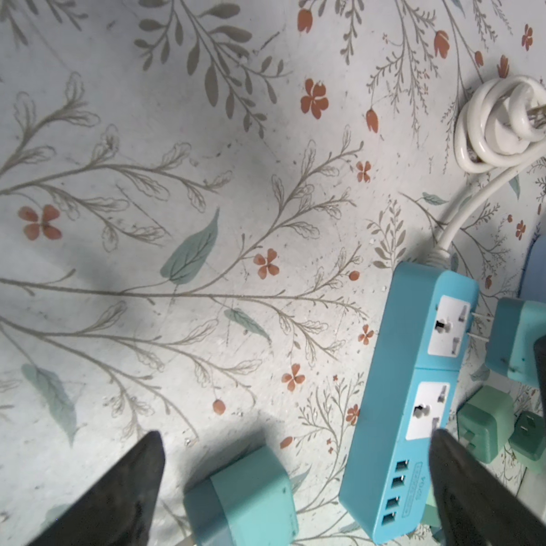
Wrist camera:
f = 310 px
Question: If the teal plug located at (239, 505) is handed over to where the blue power strip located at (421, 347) sits, which way does it travel in the image, right or left?
Answer: right

Question: If a push sent the teal plug sliding away from the blue power strip, which direction would it head from the camera's viewpoint, left or right?
Answer: left

Question: If a horizontal line sweeps down the photo from its top edge, which would it touch first, the teal plug or the blue power strip?
Answer: the blue power strip

